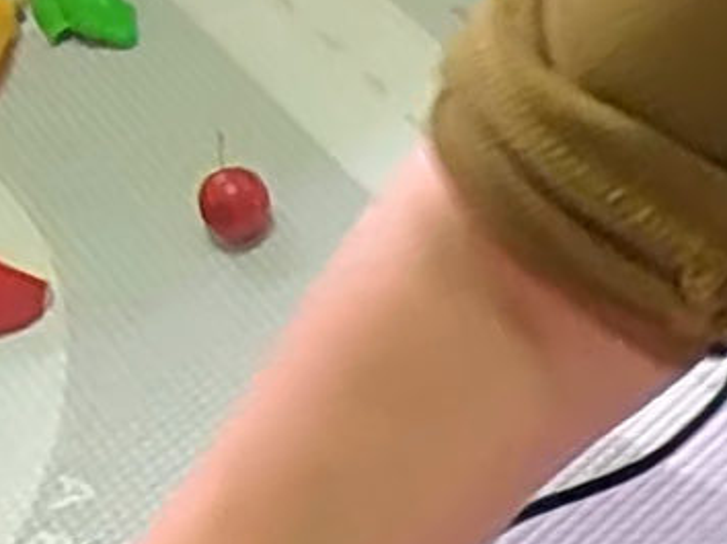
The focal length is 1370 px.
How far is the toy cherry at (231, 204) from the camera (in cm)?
54.6
